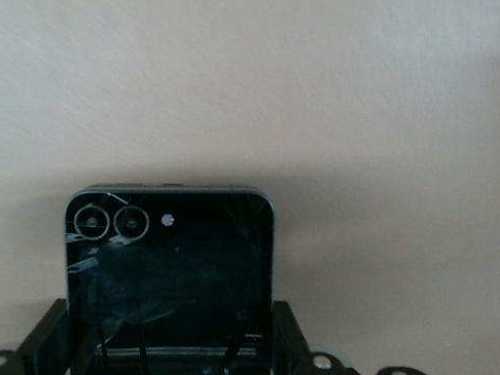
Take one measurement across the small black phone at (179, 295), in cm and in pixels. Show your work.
True size ≈ 7.2 cm
Edge pixels: (68, 295), (271, 295)
Size in pixels = 271 − 68 = 203 px
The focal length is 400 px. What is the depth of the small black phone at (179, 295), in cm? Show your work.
Depth = focal length × true size / size in pixels = 400 × 7.2 / 203 = 14.2 cm
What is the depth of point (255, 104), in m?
0.184
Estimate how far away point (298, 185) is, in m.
0.188
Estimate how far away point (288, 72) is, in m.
0.180
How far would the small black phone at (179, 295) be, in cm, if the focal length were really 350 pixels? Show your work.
Depth = focal length × true size / size in pixels = 350 × 7.2 / 203 = 12.4 cm
